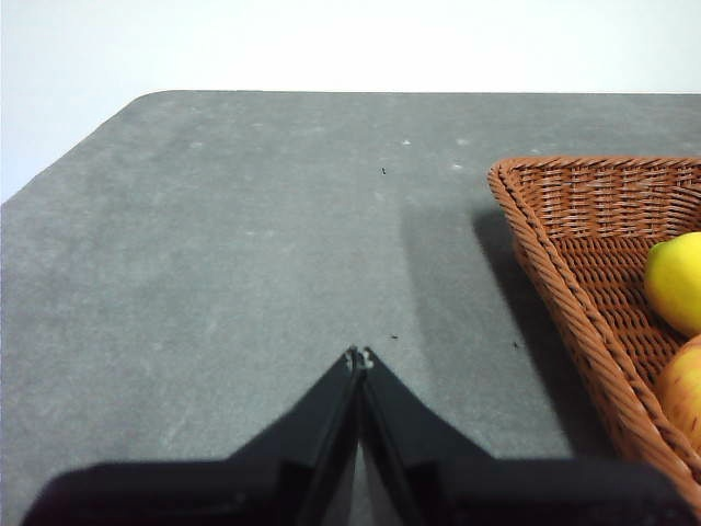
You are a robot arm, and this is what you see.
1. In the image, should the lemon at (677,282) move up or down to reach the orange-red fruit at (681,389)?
Down
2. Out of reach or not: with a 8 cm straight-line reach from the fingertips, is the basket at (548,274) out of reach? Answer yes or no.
Yes
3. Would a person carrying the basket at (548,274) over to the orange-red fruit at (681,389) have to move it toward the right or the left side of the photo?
Right
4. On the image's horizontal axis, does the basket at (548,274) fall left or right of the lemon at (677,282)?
Left
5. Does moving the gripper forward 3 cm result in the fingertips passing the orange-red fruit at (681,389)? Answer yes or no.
No
